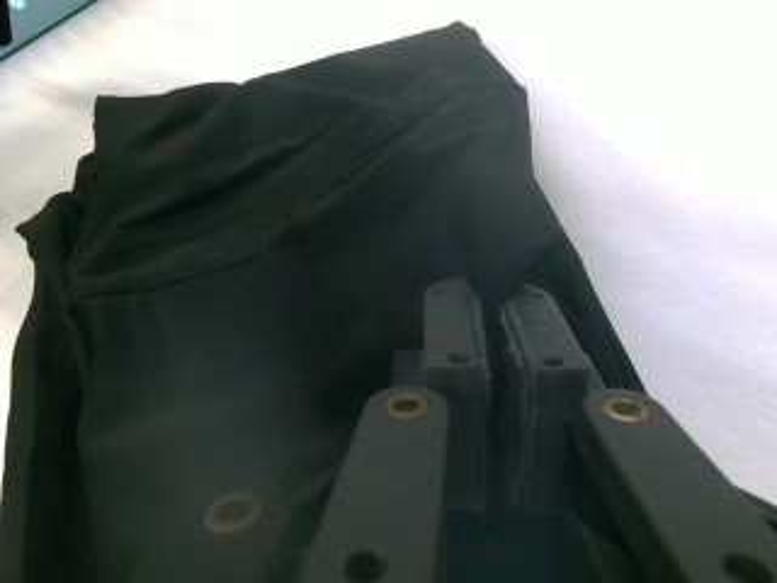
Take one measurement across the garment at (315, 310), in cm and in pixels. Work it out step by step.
True size ≈ 20.4 cm
Edges: (13, 373), (576, 256)
Apparent size = √((576 − 13)² + (373 − 256)²) = 575 px
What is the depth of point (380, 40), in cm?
27.7
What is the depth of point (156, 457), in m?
0.166
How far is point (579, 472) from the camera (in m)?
0.075
